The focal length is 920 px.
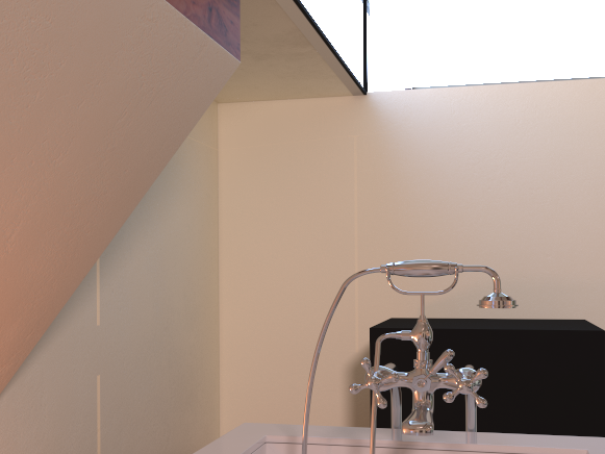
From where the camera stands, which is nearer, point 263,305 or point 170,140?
point 170,140

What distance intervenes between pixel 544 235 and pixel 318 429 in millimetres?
2923

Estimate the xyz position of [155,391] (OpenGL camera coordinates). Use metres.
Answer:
(-0.64, -0.72, -3.99)

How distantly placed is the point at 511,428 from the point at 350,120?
76.6 inches

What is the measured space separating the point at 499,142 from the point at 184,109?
8.81 feet

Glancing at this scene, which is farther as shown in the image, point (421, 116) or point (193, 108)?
point (421, 116)

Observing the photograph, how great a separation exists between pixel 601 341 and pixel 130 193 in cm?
197

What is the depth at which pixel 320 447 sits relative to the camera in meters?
1.88

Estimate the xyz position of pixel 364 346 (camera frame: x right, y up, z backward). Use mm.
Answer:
(321, -618, -4790)

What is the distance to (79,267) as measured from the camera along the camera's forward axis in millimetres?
2437

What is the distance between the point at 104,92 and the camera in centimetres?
193

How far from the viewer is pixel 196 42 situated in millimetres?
2153

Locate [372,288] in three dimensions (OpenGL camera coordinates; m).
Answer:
(0.36, -0.32, -4.79)

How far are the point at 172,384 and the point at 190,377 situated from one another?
0.26 metres

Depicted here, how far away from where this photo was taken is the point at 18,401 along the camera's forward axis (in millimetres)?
2813

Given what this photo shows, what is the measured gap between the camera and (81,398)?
10.7ft

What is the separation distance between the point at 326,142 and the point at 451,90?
2.24 feet

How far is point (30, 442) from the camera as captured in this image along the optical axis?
2.89 meters

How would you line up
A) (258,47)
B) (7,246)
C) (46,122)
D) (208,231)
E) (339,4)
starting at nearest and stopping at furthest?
(46,122), (7,246), (258,47), (339,4), (208,231)

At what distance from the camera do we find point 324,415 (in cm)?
483

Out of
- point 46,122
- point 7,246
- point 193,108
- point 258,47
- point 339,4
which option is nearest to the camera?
point 46,122

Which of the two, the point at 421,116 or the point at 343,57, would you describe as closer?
the point at 343,57

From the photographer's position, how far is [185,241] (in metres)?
4.43
